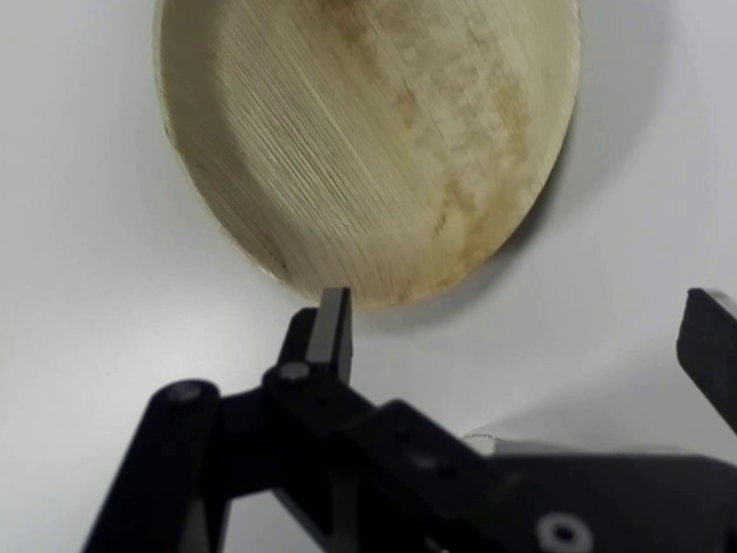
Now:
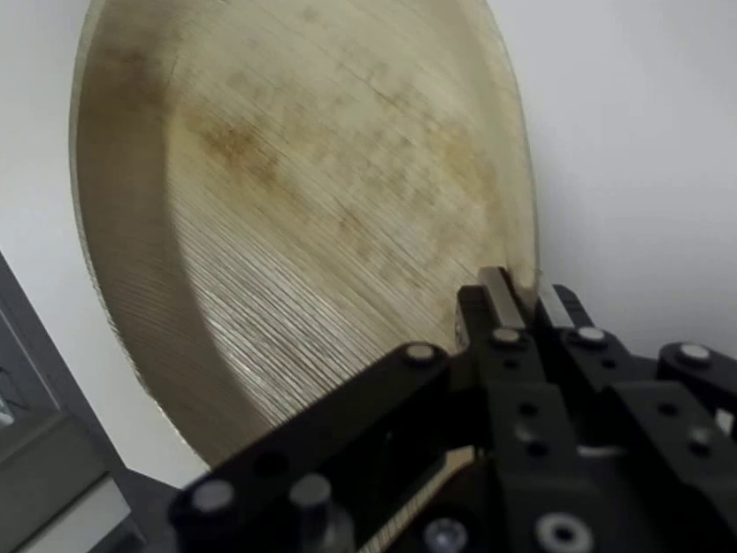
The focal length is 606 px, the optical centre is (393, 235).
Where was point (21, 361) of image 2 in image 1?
out of view
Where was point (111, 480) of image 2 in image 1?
out of view
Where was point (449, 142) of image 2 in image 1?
moved
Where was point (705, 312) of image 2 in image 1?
out of view
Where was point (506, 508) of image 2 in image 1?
on the gripper
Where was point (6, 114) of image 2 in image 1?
out of view
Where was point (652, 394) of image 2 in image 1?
on the gripper
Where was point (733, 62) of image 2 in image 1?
out of view
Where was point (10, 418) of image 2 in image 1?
out of view
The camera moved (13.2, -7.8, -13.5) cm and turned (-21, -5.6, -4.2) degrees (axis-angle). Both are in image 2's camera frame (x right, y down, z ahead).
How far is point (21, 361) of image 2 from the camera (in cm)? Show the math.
Same point in image 1: out of view, so can't triangulate
Depth by eye ≈ 341.8 cm
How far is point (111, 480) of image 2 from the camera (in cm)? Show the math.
Same point in image 1: out of view, so can't triangulate
Depth by eye ≈ 362.7 cm
